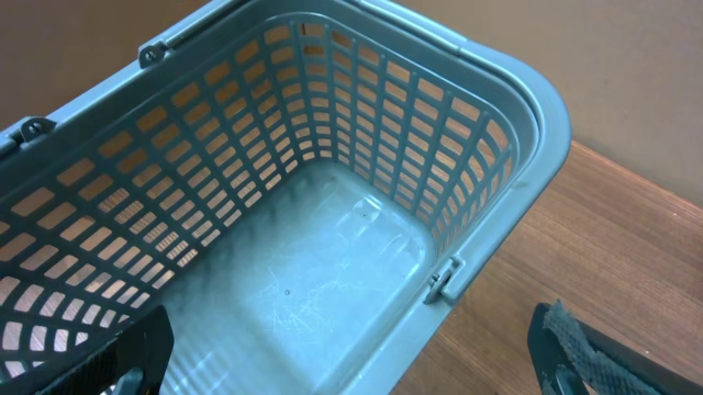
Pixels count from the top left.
distance camera the spot at column 478, row 33
Roughly is fine. Reply in plain English.
Answer: 56 centimeters or so.
Estimate the camera's range to the spot at column 268, row 169. Roughly is fine. Reply in plain English.
Answer: Looks like 49 centimeters.
Given the spot at column 414, row 102 and the spot at column 410, row 223, return the one closer to the camera. Reply in plain English.
Answer: Going with the spot at column 414, row 102.
whats closer to the camera the spot at column 21, row 209 or the spot at column 263, row 127
Reply in plain English.
Answer: It looks like the spot at column 21, row 209 is nearer.
Give the depth of the spot at column 421, row 254 relative to the camera. Roughly is fine. Reply in plain English.
Answer: It's roughly 46 centimeters from the lens.
